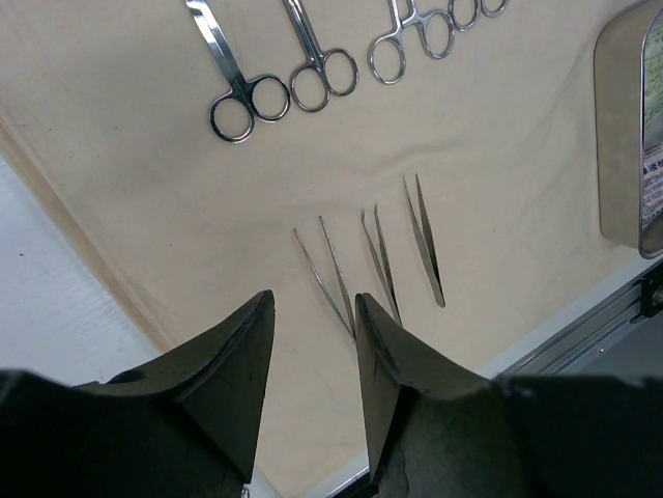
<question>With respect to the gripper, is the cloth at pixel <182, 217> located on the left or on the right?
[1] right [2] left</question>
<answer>2</answer>
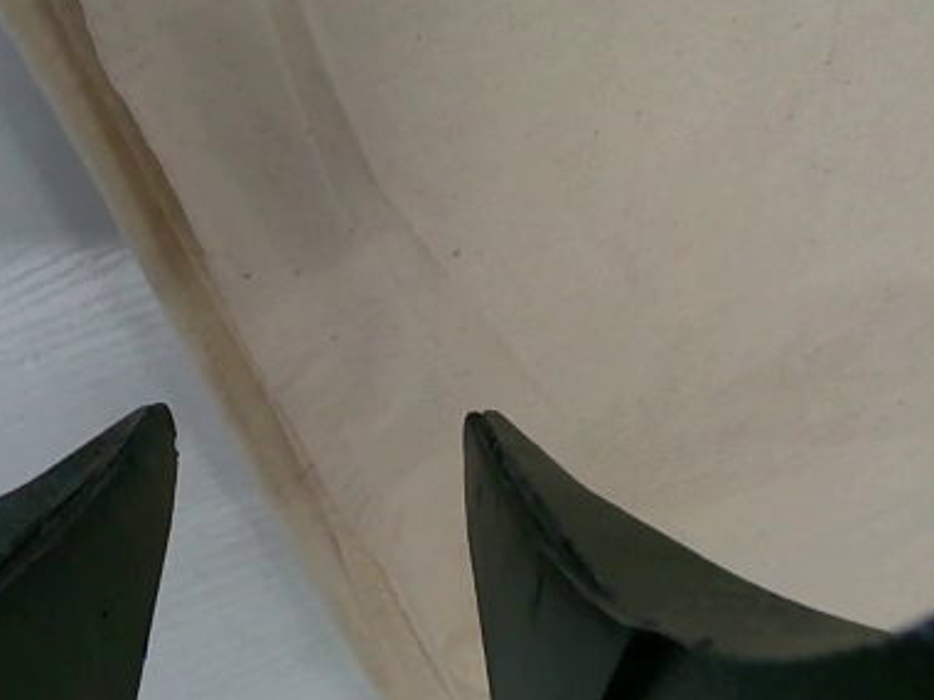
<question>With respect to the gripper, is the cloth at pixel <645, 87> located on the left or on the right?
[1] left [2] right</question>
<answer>2</answer>
